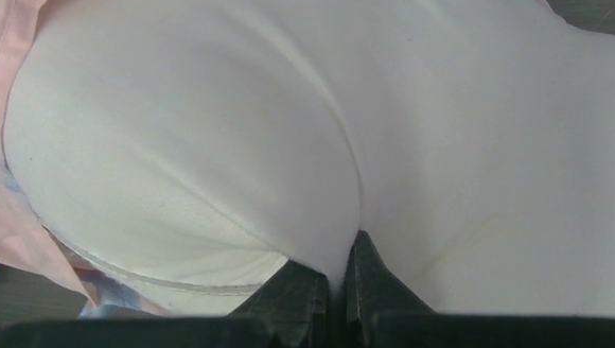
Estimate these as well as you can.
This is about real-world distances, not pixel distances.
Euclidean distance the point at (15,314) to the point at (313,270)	61.2 centimetres
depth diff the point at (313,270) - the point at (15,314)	-47.7 centimetres
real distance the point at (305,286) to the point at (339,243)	3.0 centimetres
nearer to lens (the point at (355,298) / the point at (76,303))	the point at (355,298)
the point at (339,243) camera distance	12.2 centimetres
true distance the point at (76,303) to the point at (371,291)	55.3 centimetres
